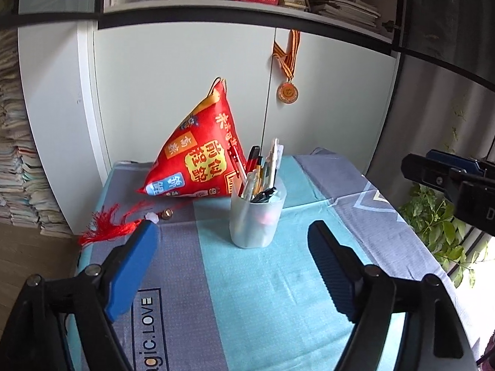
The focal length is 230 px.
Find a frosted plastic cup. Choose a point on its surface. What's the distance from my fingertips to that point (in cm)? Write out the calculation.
Where the fingertips would meet: pixel (235, 222), depth: about 13.1 cm
Frosted plastic cup: pixel (254, 223), depth: about 29.0 cm
Ahead = object depth - fingertip depth = 29.0 - 13.1 = 15.9 cm
Right of the fingertips: about 2.4 cm
Down from the fingertips: about 4.3 cm
Straight-line distance = sqrt(ahead^2 + right^2 + down^2) = sqrt(15.9^2 + 2.4^2 + 4.3^2) = 16.6 cm
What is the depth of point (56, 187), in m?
0.636
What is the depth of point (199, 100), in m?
0.651
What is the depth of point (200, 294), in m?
0.250
